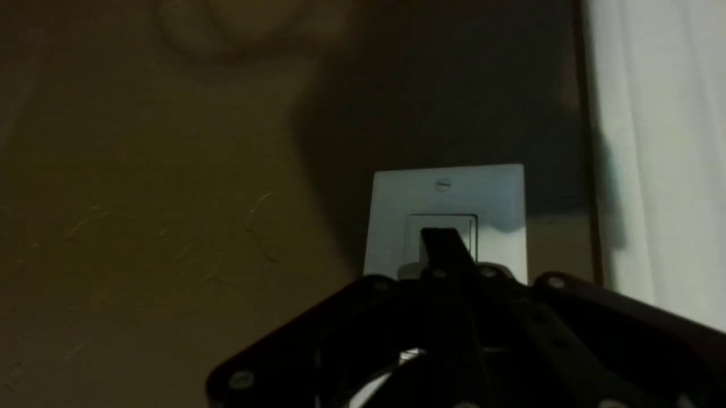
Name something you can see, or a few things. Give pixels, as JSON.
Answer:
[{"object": "switch", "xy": [443, 221]}]

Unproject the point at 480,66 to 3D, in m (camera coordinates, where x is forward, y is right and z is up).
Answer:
(0.219, 0.061, 0.074)

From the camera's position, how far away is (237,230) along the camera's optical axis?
0.234 metres

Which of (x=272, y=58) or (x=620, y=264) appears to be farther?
(x=272, y=58)

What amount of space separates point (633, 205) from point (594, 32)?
0.089 m

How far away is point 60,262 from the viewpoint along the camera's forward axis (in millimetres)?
273

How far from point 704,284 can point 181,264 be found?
24.5 centimetres

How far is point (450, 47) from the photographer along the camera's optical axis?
230mm

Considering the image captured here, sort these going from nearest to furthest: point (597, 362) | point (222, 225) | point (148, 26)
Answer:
point (597, 362) → point (222, 225) → point (148, 26)

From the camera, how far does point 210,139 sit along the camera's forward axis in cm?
26.6

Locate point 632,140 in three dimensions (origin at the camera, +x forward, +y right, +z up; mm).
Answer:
(177, 113, 28)

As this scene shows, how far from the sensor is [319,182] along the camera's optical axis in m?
0.226

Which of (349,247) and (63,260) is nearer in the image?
(349,247)

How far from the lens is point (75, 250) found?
0.272 meters

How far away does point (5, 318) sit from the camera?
0.893ft

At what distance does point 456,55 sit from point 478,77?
2.1 cm

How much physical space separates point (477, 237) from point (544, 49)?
10.6 centimetres

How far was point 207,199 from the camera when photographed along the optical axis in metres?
0.249
